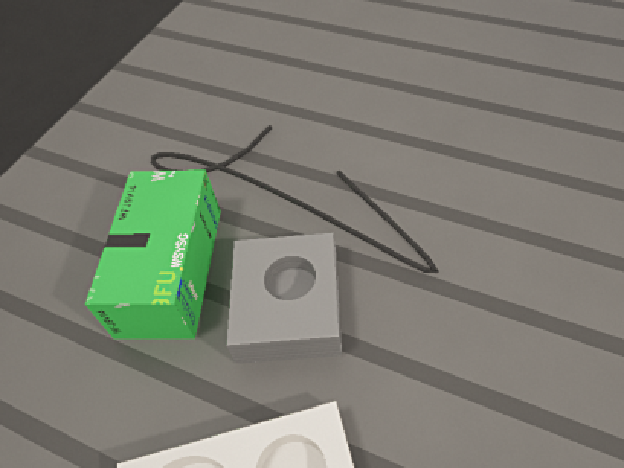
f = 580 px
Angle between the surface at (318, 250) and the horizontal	0°
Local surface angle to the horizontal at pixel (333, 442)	0°
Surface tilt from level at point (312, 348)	90°
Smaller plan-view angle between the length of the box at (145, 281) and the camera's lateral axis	87°
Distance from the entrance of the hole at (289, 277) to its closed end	1.2 cm
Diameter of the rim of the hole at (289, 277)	2.7 cm
